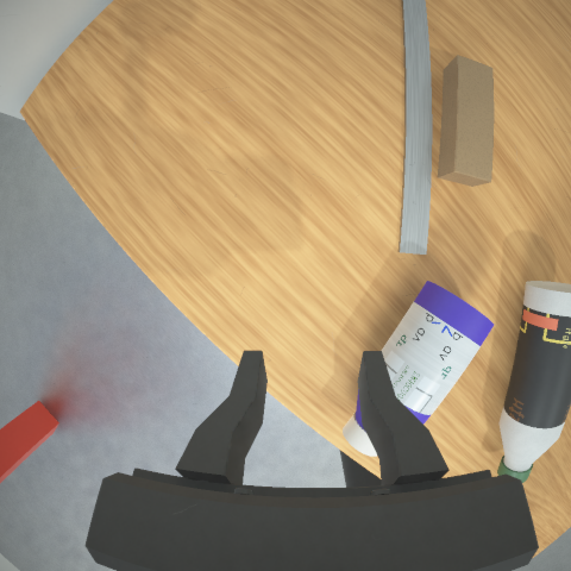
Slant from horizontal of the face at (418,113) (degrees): 0°
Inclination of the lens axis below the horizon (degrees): 80°
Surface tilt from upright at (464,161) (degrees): 90°
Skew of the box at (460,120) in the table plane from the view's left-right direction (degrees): 84°
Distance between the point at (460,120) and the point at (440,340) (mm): 128 millimeters
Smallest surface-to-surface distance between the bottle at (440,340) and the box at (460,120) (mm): 66 millimeters
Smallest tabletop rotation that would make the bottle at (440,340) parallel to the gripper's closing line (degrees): 59°
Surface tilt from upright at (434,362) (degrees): 74°
